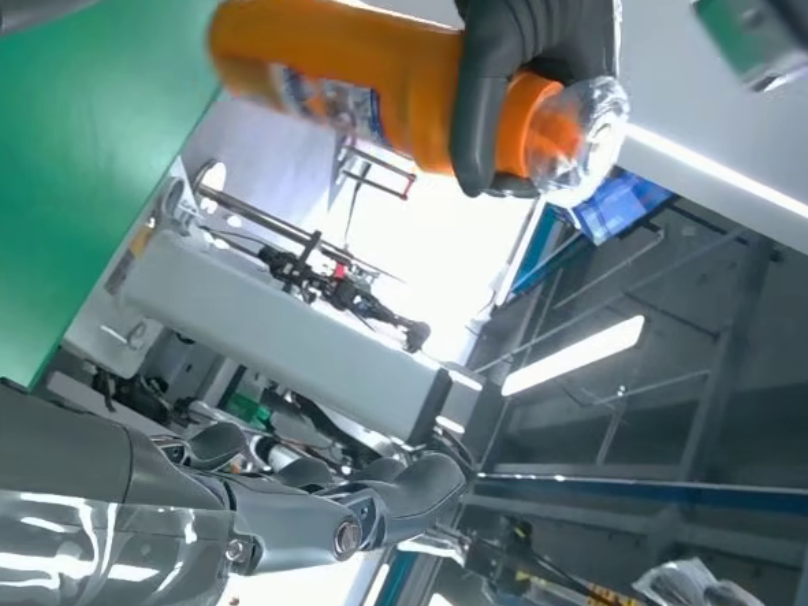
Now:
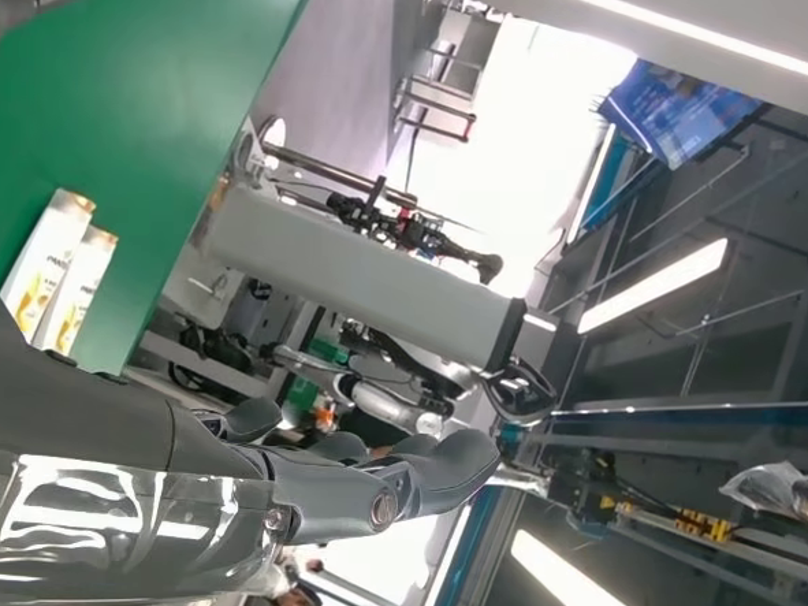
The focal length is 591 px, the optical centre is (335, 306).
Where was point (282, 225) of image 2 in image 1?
[208, 278]
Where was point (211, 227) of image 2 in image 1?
[130, 274]
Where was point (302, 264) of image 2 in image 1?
[226, 320]
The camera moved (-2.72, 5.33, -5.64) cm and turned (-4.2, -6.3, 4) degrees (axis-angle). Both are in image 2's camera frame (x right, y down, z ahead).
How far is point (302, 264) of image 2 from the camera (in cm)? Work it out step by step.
In image 1: (226, 320)
Lens distortion: small
With the camera's turn undone = (226, 320) rotated by (4.2, 6.3, -4) degrees = (292, 282)
Shift in y = 282 - 264 = 18 px
Pixels from centre = 282 - 306 = -24 px
Depth = (focal length * move down - pixels from centre * move ahead) / shift = (591 * 5.33 - (-24) * (-5.64)) / 18 = (3150.03 - 135.36) / 18 = 3014.67 / 18 = 167.5 cm
